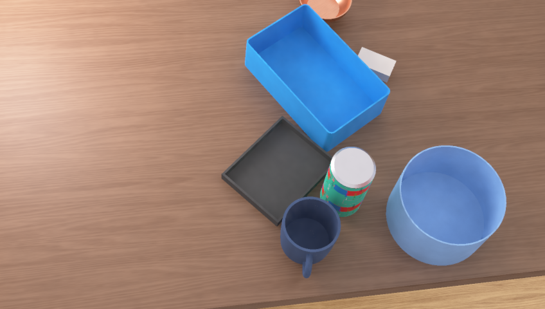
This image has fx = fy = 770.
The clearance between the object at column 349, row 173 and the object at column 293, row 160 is 0.9 cm.
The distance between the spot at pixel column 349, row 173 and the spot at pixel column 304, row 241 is 14.4 cm.
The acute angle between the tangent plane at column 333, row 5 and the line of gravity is 90 deg.
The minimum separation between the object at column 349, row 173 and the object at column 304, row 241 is 1.5 cm.
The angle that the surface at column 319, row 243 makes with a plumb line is 90 deg.
